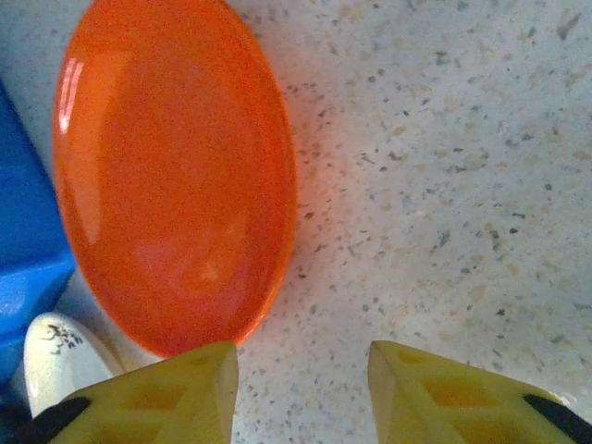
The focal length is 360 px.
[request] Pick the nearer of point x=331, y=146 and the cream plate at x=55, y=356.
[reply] point x=331, y=146
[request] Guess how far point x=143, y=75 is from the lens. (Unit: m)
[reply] 0.154
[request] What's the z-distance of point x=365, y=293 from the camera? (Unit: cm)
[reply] 11.8
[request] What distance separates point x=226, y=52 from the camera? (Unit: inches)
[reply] 4.7
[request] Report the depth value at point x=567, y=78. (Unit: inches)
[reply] 3.2
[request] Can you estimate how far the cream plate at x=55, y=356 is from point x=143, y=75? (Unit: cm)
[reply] 21.8
